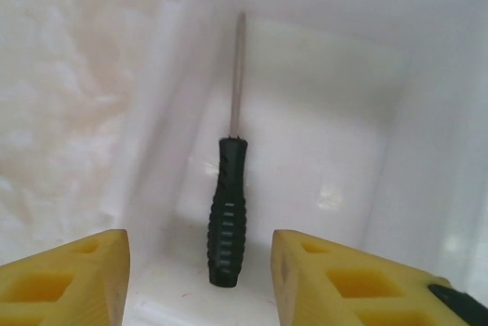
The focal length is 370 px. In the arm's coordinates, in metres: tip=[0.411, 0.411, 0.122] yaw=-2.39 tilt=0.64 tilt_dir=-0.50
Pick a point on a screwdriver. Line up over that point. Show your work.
Screwdriver: pixel (228, 209)
Where the gripper would land: (241, 207)
Gap right in the picture ≈ -0.006 m
Gap up in the picture ≈ -0.001 m
Picture right, in the arm's axes = (cos(yaw), sin(yaw)) = (cos(-2.39), sin(-2.39)) = (-0.731, -0.683)
Picture up, in the arm's axes = (-sin(yaw), cos(yaw)) = (0.683, -0.731)
Move = gap right × picture right + gap up × picture up = -0.006 × (-0.731, -0.683) + (-0.001) × (0.683, -0.731) = (0.004, 0.005) m
Goal = tip + move = (0.411, 0.411) + (0.004, 0.005) = (0.415, 0.416) m
Length of the move = √(0.004² + 0.005²) = 0.006 m
Lined up before the move (within 0.02 m)? 0.006 < 0.02, so yes
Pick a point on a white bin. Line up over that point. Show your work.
White bin: pixel (435, 162)
Where the gripper would land: (241, 207)
Gap right in the picture ≈ 0.074 m
Gap up in the picture ≈ 0.022 m
Picture right, in the arm's axes = (cos(yaw), sin(yaw)) = (cos(-2.39), sin(-2.39)) = (-0.731, -0.683)
Picture up, in the arm's axes = (-sin(yaw), cos(yaw)) = (0.683, -0.731)
Move = gap right × picture right + gap up × picture up = 0.074 × (-0.731, -0.683) + 0.022 × (0.683, -0.731) = (-0.039, -0.067) m
Goal = tip + move = (0.411, 0.411) + (-0.039, -0.067) = (0.372, 0.344) m
Length of the move = √((-0.039)² + (-0.067)²) = 0.078 m
Lined up before the move (within 0.02 m)? 0.078 ≥ 0.02, so no
